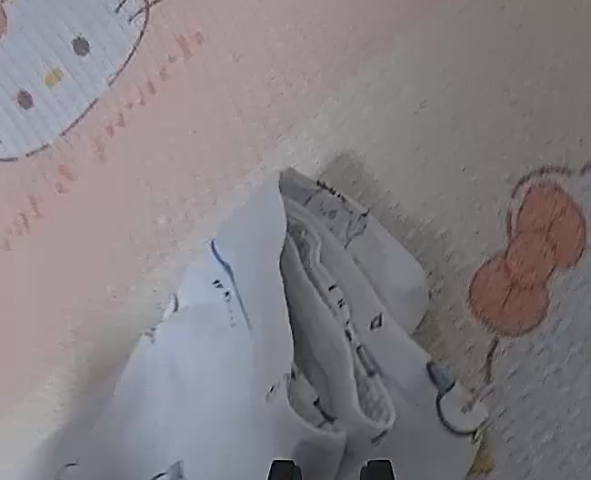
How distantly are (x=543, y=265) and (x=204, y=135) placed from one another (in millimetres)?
230

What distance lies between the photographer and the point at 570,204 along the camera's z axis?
0.190 metres

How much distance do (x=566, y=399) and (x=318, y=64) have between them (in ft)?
0.745

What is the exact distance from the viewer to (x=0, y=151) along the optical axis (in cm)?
41.6

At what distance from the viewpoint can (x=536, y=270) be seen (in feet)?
0.619

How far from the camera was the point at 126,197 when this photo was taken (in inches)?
14.76

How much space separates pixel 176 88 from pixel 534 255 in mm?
284

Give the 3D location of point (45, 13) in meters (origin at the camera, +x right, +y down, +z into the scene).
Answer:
(-0.200, -0.188, 0.394)

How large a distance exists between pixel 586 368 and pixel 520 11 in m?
0.174

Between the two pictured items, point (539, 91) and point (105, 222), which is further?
point (105, 222)

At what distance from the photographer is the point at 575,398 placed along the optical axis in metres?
0.161

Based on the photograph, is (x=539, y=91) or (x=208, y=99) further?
(x=208, y=99)

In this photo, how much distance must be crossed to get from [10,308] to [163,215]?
0.183 m

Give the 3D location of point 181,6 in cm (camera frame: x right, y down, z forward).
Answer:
(-8.8, -18.1, 40.0)

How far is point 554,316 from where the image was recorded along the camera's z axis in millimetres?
177

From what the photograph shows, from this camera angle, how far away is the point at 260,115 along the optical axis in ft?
1.061

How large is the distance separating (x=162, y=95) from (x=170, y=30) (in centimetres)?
5.6

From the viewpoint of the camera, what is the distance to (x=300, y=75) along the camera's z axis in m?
0.318

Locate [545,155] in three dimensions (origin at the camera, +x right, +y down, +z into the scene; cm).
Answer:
(9.7, -3.6, 20.4)

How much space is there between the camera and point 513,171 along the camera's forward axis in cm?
21.1
